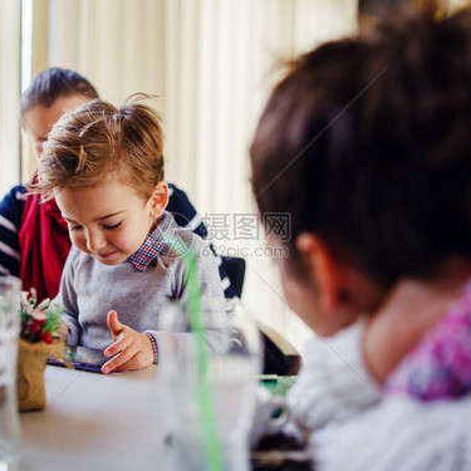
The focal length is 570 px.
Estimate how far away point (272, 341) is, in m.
0.963
